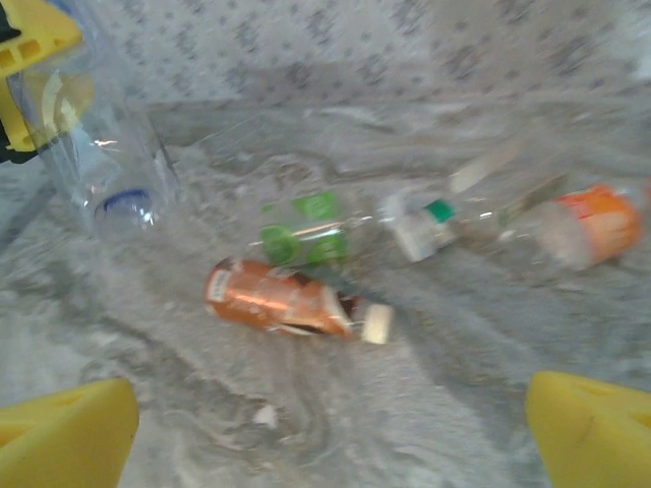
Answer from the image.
Q1. Reading the objects left to right like words in a sentence, does the green-capped bottle at pixel [427, 222] come after or before the green-label bottle at pixel [300, 234]? Answer in JSON.
A1. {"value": "after"}

Q2. On a mirror-reversed display of this view, which side of the small white scrap at pixel [264, 415] would the green-capped bottle at pixel [427, 222] show up on, right or left? Answer in JSON.
A2. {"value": "left"}

